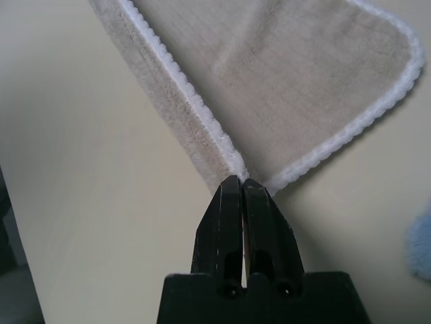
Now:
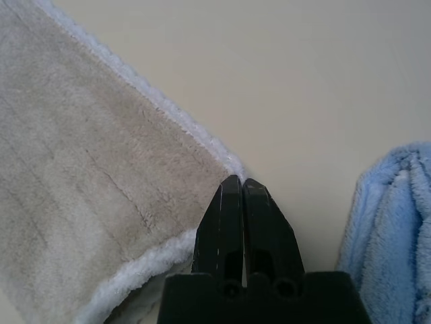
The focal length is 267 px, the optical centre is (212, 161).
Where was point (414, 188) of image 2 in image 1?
out of view
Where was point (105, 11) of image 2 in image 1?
out of view
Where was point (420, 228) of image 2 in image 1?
out of view
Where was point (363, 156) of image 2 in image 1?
out of view
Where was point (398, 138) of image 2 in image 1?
out of view
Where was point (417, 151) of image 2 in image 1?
out of view
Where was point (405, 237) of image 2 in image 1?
out of view
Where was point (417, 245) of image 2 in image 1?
out of view
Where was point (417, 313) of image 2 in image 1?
out of view
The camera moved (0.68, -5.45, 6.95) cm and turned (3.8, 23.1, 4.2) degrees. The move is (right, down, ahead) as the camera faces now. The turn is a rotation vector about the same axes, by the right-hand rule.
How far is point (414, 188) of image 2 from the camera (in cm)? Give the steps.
Match in image 1: out of view, so can't triangulate
Depth ≈ 12.9 cm
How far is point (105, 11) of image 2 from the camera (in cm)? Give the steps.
Match in image 1: out of view, so can't triangulate
Depth ≈ 19.9 cm
